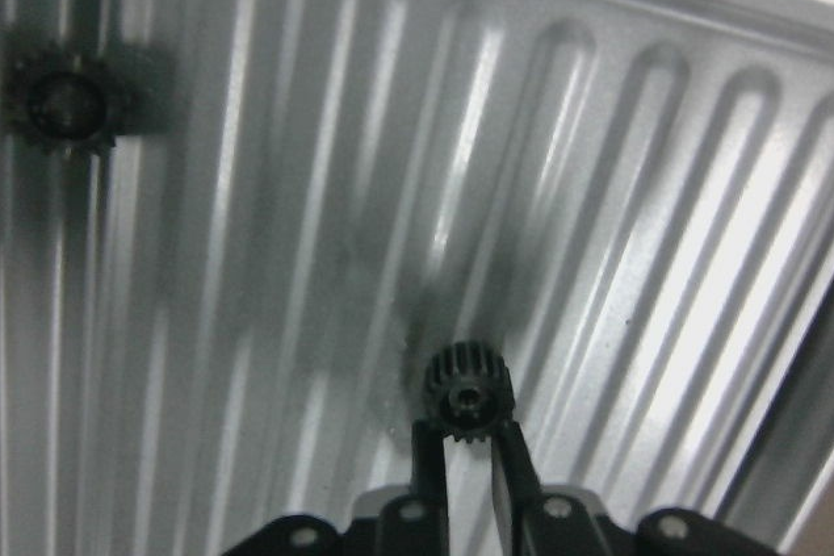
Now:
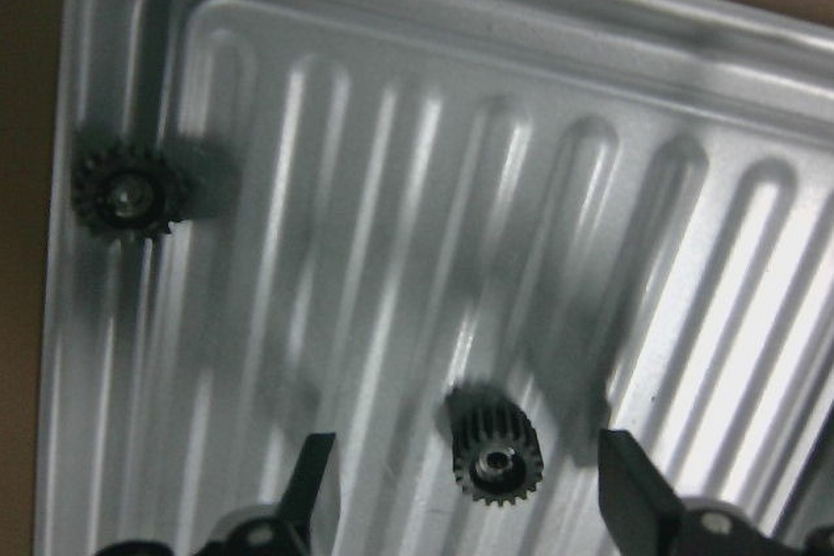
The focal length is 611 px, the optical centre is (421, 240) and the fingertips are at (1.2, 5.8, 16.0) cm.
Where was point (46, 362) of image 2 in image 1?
out of view
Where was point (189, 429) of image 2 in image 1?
[148, 358]
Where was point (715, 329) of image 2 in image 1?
[693, 248]
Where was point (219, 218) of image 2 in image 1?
[170, 133]
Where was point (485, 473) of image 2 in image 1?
[456, 409]
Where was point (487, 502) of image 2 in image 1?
[456, 438]
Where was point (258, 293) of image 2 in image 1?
[214, 215]
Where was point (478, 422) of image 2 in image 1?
[451, 359]
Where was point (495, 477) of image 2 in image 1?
[466, 413]
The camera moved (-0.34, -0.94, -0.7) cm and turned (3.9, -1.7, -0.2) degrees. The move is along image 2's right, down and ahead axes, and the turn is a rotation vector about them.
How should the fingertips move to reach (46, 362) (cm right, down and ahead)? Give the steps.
In image 1: out of view, so can't triangulate
Depth by eye: about 14.3 cm
Right of the camera = (x - centre x) * depth / focal length = (46 - 421) * 14.3 / 611 = -8.8 cm
Down from the camera = (y - centre y) * depth / focal length = (362 - 240) * 14.3 / 611 = 2.9 cm
From the fingertips = (right, down, depth) - fingertips = (-8.8, 2.9, 14.3) - (1.2, 5.8, 16.0) = (-10.0, -2.9, -1.7) cm
If I closed now, would that point be between the fingertips? no
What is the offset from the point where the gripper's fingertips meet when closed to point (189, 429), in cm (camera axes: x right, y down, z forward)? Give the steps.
In image 1: (148, 358)
Lens distortion: small
Without the rotation = (148, 358) rotated by (-3.9, 1.7, 0.2) degrees = (165, 399)
Shift in y = 399 - 429 = -30 px
Pixels from centre = 399 - 240 = 159 px
Depth = (focal length * move down - pixels from centre * move ahead) / shift = (611 * (-0.94) - 159 * (-0.7)) / (-30) = (-574.34 - (-111.3)) / (-30) = -463.04 / (-30) = 15.4 cm
Right of the camera = (x - centre x) * depth / focal length = (189 - 421) * 15.4 / 611 = -5.8 cm
Down from the camera = (y - centre y) * depth / focal length = (429 - 240) * 15.4 / 611 = 4.8 cm
From the fingertips = (right, down, depth) - fingertips = (-5.8, 4.8, 15.4) - (1.2, 5.8, 16.0) = (-7.0, -1.0, -0.6) cm
If I closed now, would that point be between the fingertips? no
